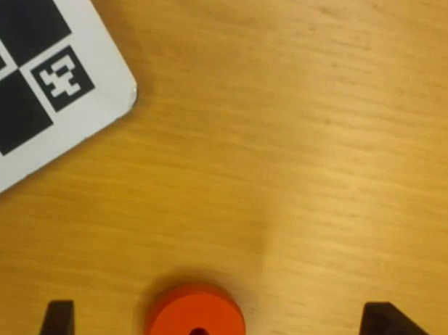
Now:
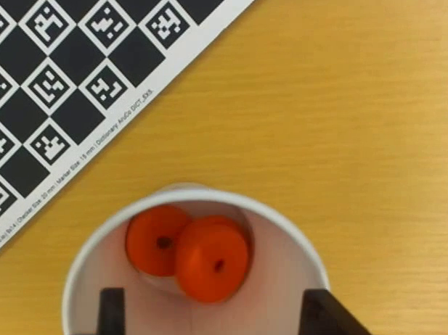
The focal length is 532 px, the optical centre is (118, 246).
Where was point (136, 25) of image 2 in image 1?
out of view
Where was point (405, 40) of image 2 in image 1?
[80, 334]
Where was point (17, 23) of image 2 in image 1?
out of view
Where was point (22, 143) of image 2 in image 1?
out of view
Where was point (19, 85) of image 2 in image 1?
out of view
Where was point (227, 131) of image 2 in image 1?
out of view
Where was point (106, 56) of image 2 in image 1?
out of view
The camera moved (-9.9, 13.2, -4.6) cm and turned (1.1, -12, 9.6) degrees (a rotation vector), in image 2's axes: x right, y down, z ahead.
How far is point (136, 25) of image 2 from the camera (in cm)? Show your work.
In image 1: out of view, so can't triangulate
Estimated depth ≈ 24.9 cm
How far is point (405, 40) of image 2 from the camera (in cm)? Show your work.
In image 1: (80, 334)
Lens distortion: small
Corrected for the turn = (80, 334) rotated by (-1.1, 12, -9.6) degrees = (208, 341)
Shift in y = 341 - 40 = 301 px
Pixels from centre = 341 - 246 = 95 px
Depth = (focal length * move down - pixels from centre * move ahead) / shift = (532 * 13.2 - 95 * (-4.6)) / 301 = (7022.4 - (-437)) / 301 = 7459.4 / 301 = 24.8 cm
